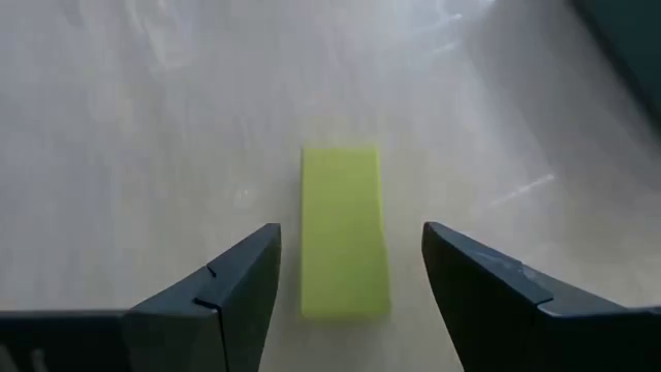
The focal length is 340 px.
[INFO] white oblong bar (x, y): no white oblong bar in this image
